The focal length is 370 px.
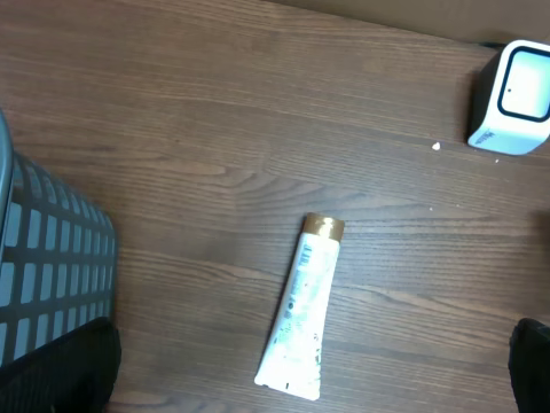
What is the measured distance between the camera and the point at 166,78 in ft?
1.70

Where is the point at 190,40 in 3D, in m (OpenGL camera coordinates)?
(-0.116, 0.230, -0.529)

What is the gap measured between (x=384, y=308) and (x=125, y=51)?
1.602 ft

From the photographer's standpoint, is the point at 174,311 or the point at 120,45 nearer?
the point at 174,311

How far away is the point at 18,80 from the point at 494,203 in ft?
2.16

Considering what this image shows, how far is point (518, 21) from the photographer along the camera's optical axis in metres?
0.47

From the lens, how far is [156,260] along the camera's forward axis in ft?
1.56

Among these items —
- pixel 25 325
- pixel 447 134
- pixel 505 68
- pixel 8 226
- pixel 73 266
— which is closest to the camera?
pixel 8 226

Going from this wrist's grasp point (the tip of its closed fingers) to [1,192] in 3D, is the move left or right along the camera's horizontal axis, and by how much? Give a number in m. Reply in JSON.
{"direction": "left", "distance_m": 0.147}

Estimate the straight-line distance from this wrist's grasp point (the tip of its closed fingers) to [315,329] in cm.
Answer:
35.9

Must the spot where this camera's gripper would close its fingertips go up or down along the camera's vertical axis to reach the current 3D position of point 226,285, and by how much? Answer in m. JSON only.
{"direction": "down", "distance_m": 0.064}

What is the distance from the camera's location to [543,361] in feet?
0.23

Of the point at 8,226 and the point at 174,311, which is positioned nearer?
the point at 8,226

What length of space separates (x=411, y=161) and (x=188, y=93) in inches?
12.49

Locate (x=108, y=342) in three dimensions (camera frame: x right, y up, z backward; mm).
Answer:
(-40, -33, -93)

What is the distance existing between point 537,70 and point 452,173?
0.16 meters

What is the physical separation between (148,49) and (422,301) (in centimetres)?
49.9

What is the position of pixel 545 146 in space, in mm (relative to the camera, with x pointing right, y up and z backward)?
(389, 87, -497)

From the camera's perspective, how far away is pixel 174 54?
525 mm

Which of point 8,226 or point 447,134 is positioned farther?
point 447,134

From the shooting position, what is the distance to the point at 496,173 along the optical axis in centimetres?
49.1

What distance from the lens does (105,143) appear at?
504 mm

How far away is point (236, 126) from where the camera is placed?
1.661ft

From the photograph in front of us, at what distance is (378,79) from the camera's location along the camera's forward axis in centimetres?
51.6

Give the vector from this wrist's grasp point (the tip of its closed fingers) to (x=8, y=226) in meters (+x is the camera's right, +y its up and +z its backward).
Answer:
(-0.165, 0.022, -0.139)

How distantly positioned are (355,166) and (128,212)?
0.981 feet

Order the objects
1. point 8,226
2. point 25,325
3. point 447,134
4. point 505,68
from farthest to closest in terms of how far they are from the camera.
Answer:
point 447,134 → point 505,68 → point 25,325 → point 8,226
